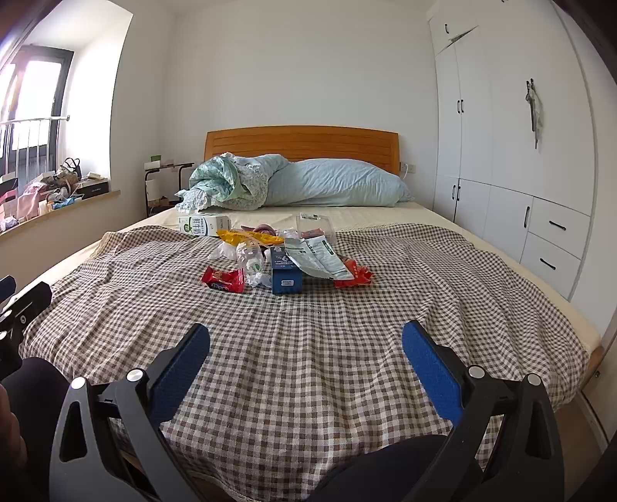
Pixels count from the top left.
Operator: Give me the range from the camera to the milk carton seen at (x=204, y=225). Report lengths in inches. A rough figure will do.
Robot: Around 31 in.
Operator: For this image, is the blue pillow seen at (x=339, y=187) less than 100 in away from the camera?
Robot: yes
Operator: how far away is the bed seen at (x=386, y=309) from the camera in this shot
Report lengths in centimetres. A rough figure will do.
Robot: It's about 42 cm away.
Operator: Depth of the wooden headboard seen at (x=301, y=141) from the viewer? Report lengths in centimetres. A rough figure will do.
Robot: 187 cm or so.
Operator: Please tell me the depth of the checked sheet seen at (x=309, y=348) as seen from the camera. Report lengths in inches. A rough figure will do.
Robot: Somewhere near 12 in.
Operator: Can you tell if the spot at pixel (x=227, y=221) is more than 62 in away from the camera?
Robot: no
